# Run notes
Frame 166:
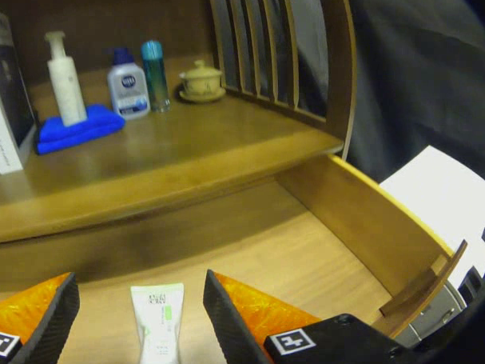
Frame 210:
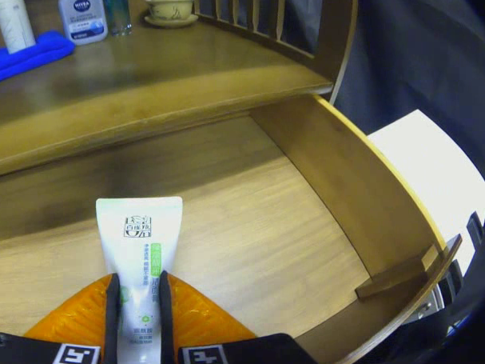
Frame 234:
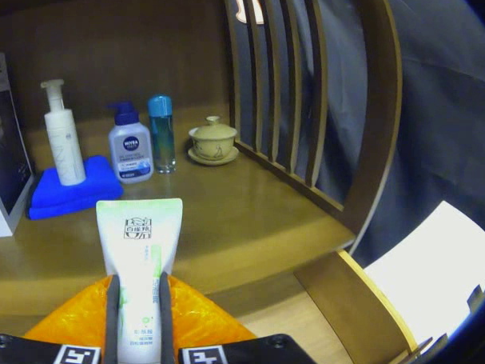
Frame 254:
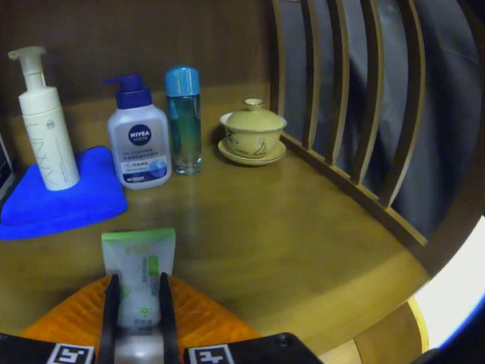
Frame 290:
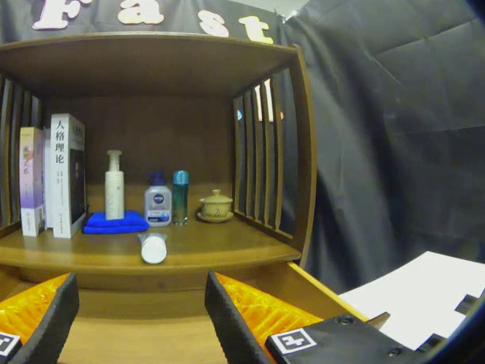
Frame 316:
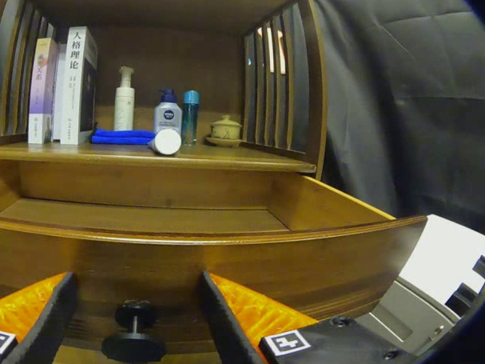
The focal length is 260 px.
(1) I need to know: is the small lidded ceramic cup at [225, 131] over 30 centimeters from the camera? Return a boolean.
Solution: true
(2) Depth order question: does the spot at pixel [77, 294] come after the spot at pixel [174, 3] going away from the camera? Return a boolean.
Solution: false
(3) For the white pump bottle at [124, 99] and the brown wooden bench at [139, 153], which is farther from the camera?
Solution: As for the white pump bottle at [124, 99] and the brown wooden bench at [139, 153], the farther away is the white pump bottle.
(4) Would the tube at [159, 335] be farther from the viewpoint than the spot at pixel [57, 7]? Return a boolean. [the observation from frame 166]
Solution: false
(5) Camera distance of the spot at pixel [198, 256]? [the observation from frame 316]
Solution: The camera sees the spot at pixel [198, 256] at a depth of 14.1 centimeters.
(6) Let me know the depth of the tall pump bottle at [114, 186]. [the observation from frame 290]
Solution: The camera sees the tall pump bottle at [114, 186] at a depth of 52.5 centimeters.
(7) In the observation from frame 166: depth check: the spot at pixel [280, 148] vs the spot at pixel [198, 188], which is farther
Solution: Of the spot at pixel [280, 148] and the spot at pixel [198, 188], the more distant from the viewpoint is the spot at pixel [280, 148].
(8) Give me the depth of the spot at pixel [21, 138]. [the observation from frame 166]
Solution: The spot at pixel [21, 138] sits 25.0 centimeters from the camera.
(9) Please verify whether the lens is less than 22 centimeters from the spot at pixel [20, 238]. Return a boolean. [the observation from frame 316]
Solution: true
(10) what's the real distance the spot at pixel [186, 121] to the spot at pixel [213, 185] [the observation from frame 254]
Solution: The vector from the spot at pixel [186, 121] to the spot at pixel [213, 185] has a length of 8.7 centimeters.
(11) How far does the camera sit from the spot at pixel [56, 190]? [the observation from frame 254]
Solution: Seen from the camera, the spot at pixel [56, 190] lies at a depth of 22.3 centimeters.
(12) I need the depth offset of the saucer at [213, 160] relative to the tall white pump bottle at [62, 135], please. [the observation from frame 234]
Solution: The distance from the camera to the saucer at [213, 160] minus the distance to the tall white pump bottle at [62, 135] comes out to 15.0 centimeters.
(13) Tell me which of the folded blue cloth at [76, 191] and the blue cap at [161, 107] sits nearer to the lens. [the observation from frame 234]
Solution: Of the two, the folded blue cloth at [76, 191] and the blue cap at [161, 107], the one nearest the camera is the folded blue cloth.
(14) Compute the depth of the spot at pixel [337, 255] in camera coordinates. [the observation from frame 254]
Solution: The spot at pixel [337, 255] lies at roughly 21.3 centimeters from the camera.
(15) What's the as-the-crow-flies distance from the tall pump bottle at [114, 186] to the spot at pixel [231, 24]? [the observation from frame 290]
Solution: The distance from the tall pump bottle at [114, 186] to the spot at pixel [231, 24] is 136.1 centimeters.
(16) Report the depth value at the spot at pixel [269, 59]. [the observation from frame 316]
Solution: The spot at pixel [269, 59] lies at roughly 55.0 centimeters from the camera.
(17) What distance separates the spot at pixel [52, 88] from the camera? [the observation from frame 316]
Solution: The distance from the camera to the spot at pixel [52, 88] is 36.3 centimeters.
